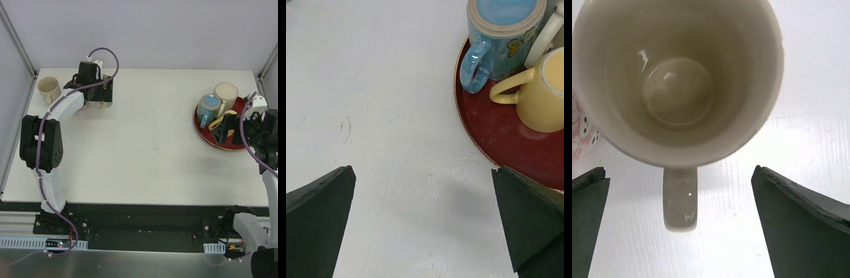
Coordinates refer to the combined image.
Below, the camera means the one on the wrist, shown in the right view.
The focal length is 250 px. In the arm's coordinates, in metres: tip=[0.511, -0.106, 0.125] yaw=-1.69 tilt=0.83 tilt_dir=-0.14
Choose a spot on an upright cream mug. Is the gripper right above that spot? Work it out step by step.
Upright cream mug: pixel (677, 80)
Going straight down, the gripper lands at: (679, 174)
Offset right in the picture ≈ -0.002 m
Offset up in the picture ≈ 0.073 m
Picture right, in the arm's axes = (cos(yaw), sin(yaw)) = (cos(-1.69), sin(-1.69)) = (-0.119, -0.993)
Picture up, in the arm's axes = (-sin(yaw), cos(yaw)) = (0.993, -0.119)
Move = offset right · picture right + offset up · picture up = -0.002 · (-0.119, -0.993) + 0.073 · (0.993, -0.119) = (0.073, -0.007) m
Target = tip + move = (0.511, -0.106) + (0.073, -0.007) = (0.584, -0.113) m
Length of the move = √(0.073² + (-0.007)²) = 0.073 m
Lined up (within 0.02 m)? 0.073 ≥ 0.02, so no
